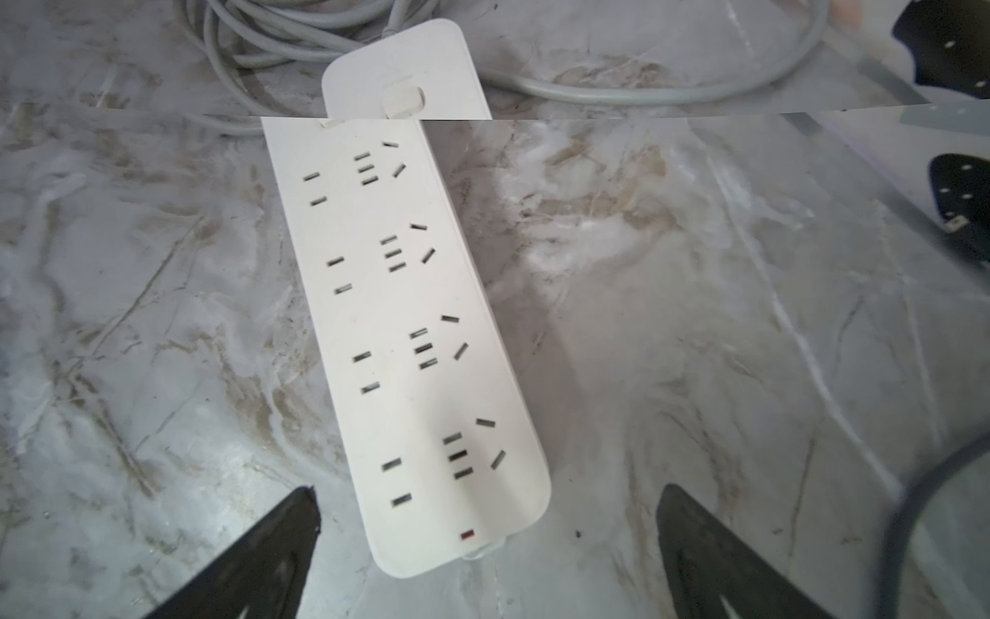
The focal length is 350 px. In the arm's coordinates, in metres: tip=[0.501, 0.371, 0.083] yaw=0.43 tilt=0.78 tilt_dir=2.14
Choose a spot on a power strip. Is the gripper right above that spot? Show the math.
Power strip: pixel (441, 443)
Where the gripper would land: (498, 490)
Offset right in the image ≈ -0.021 m
Offset up in the image ≈ 0.013 m
Image right, in the arm's axes = (cos(yaw), sin(yaw)) = (cos(0.43), sin(0.43)) = (0.909, 0.417)
Image up, in the arm's axes = (-sin(yaw), cos(yaw)) = (-0.417, 0.909)
Move = offset right · image right + offset up · image up = -0.021 · (0.909, 0.417) + 0.013 · (-0.417, 0.909) = (-0.025, 0.003) m
Target = tip + move = (0.501, 0.371) + (-0.025, 0.003) = (0.476, 0.374) m
Length of the move = √((-0.025)² + 0.003²) = 0.025 m
Lined up (within 0.02 m)? 0.025 ≥ 0.02, so no
